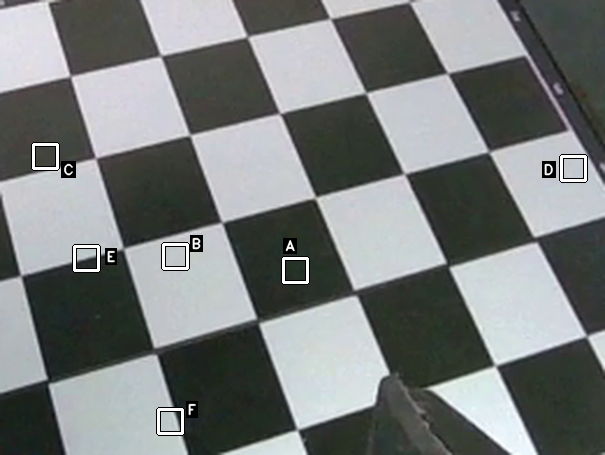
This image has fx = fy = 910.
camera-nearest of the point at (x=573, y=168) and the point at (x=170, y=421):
point at (x=170, y=421)
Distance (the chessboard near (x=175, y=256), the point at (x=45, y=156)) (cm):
5.2
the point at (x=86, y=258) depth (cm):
26.8
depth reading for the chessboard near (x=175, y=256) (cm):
27.4
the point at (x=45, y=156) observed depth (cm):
27.8
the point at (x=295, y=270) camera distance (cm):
28.1
